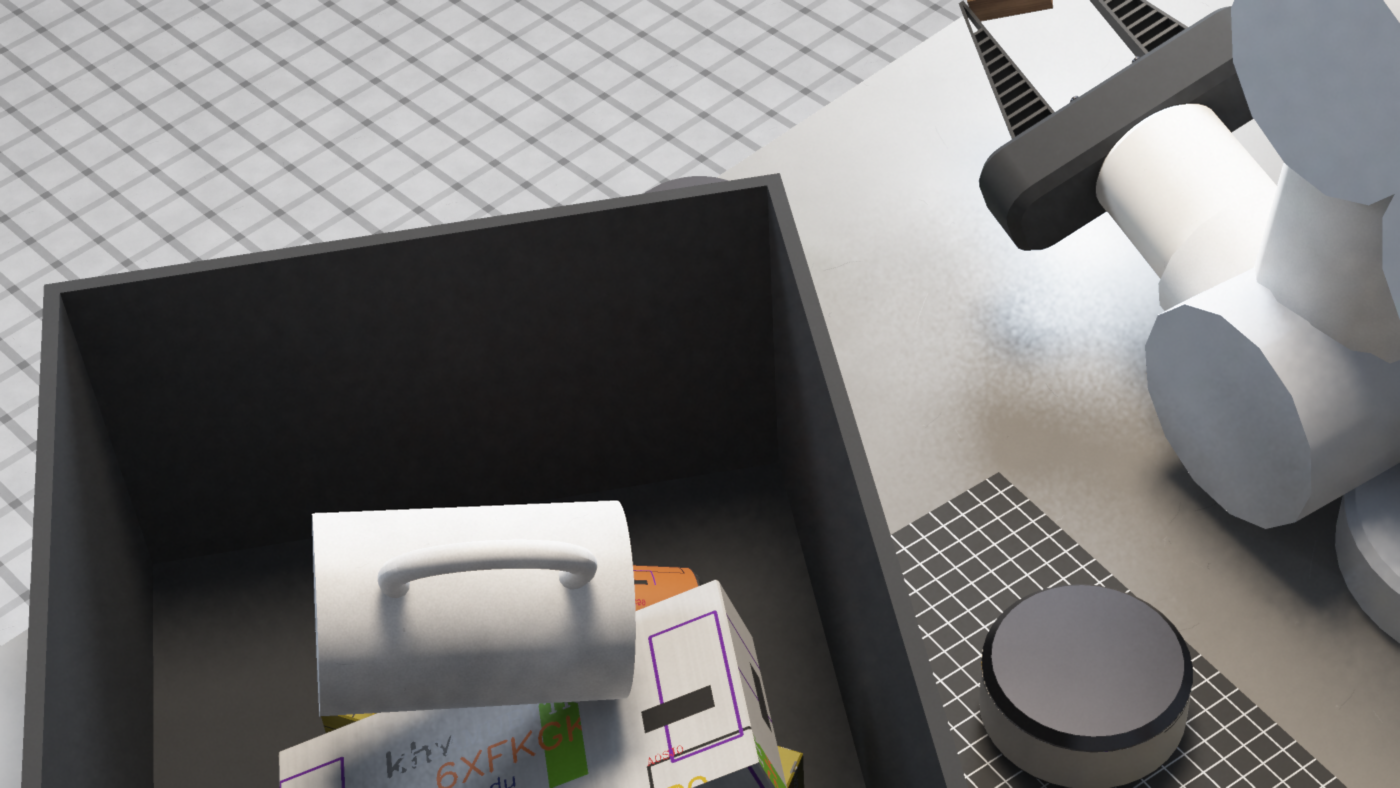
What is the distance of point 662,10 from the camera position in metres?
2.748

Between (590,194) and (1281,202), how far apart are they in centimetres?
162.3

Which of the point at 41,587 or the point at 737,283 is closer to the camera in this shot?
the point at 41,587

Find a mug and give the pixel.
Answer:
(473, 607)

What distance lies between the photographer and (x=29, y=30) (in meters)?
2.787

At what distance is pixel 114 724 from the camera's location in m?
0.887

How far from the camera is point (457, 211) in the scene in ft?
8.235

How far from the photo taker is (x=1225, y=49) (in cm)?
105.3

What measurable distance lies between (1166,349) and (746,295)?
185mm

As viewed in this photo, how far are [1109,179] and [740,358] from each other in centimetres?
19.4

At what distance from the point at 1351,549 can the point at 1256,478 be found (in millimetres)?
50

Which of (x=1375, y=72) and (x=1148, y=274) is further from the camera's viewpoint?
(x=1148, y=274)

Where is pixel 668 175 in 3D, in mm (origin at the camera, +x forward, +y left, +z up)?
(2534, 35, 241)

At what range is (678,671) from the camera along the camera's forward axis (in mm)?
862

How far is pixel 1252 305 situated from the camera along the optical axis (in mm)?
953

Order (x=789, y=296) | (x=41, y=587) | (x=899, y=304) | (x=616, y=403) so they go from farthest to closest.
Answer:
1. (x=899, y=304)
2. (x=616, y=403)
3. (x=789, y=296)
4. (x=41, y=587)

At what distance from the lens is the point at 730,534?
1.029 meters

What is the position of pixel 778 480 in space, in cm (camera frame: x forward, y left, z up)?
(105.0, -3.6, -4.0)
